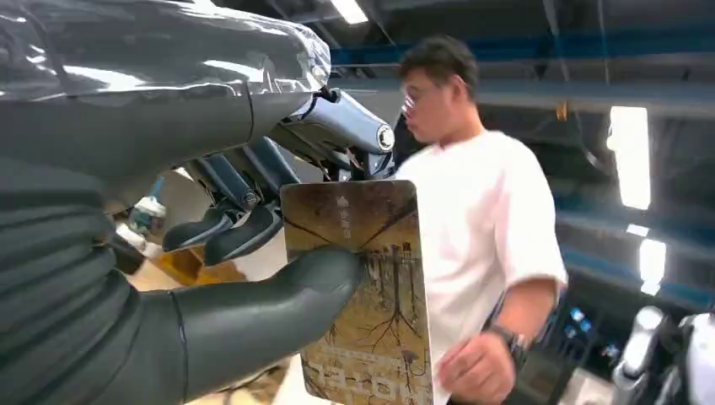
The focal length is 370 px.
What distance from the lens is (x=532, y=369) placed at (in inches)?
48.48

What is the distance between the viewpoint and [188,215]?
1.21 m

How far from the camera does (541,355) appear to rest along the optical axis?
1245 millimetres

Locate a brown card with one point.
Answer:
[388,337]

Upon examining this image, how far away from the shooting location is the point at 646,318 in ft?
5.34

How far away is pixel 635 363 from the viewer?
1568 mm
